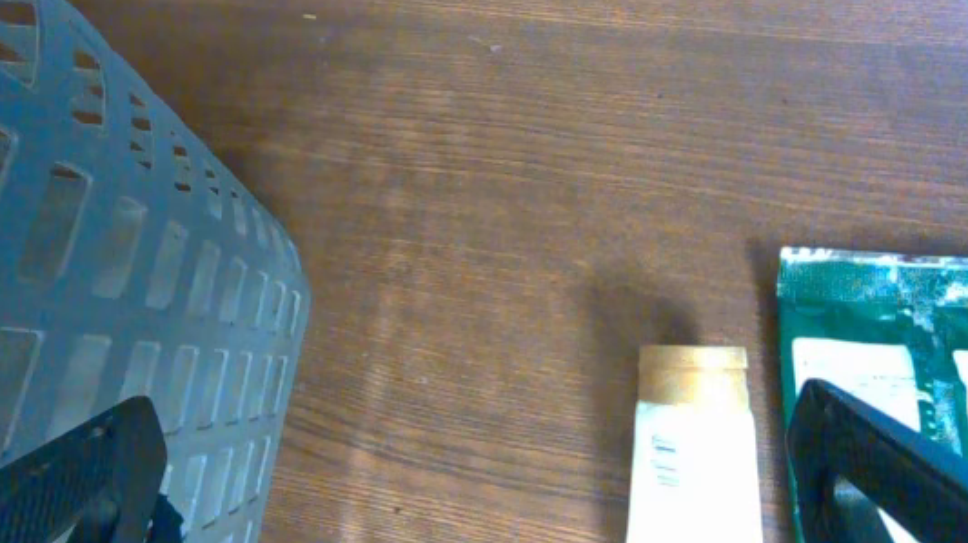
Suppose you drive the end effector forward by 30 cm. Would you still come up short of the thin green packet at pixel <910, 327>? No
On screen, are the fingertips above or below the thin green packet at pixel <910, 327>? Below
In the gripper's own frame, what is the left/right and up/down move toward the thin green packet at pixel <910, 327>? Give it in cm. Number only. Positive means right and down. (21, 10)
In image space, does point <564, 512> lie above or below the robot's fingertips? Below
